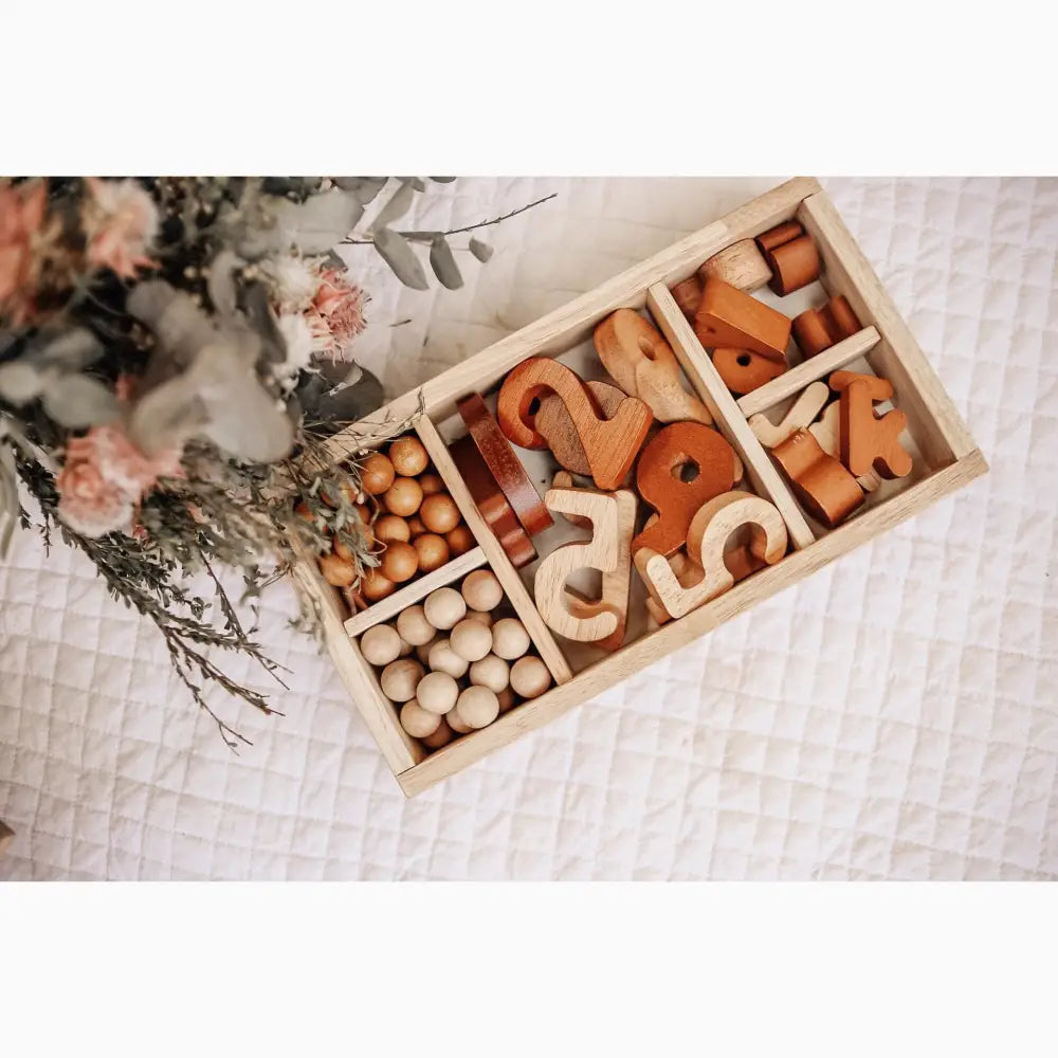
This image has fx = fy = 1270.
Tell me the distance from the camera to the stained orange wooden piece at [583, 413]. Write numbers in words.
Sixty centimetres.

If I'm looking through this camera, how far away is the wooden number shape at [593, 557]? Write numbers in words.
Sixty-one centimetres.

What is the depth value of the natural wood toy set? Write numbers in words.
Sixty-three centimetres.

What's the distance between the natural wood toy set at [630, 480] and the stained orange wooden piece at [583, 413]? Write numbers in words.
Five centimetres.

